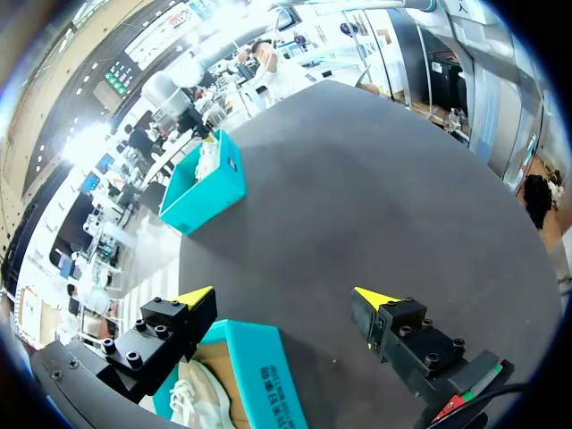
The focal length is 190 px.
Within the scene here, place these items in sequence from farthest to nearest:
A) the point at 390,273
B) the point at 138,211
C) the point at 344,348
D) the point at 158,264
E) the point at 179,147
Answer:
1. the point at 138,211
2. the point at 158,264
3. the point at 179,147
4. the point at 390,273
5. the point at 344,348

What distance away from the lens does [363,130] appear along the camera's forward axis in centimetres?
51.5

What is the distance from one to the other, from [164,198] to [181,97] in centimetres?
38.6

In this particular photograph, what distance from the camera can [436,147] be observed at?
1.171 ft

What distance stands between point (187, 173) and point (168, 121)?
199.54 inches

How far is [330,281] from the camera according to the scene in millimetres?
339

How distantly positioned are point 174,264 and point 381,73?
3212 mm

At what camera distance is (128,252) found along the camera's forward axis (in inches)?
127.45

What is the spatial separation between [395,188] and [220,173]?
18.28 inches

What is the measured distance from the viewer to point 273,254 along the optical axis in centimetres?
43.4

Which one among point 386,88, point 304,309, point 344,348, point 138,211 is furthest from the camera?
point 138,211

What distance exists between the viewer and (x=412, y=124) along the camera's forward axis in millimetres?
433

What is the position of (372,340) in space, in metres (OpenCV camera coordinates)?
(0.043, 0.060, 0.072)

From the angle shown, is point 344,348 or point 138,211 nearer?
point 344,348

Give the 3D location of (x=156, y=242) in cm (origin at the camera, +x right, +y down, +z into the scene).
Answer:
(-206.2, 38.4, 254.4)

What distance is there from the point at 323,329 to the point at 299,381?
0.116 m

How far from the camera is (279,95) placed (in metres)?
1.237

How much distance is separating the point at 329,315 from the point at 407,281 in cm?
15.3

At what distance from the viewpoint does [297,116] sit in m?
0.752

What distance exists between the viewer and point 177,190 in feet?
2.371

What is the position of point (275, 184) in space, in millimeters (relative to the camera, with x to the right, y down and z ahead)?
(-26, -103, 562)

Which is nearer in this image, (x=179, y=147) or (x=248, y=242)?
(x=248, y=242)
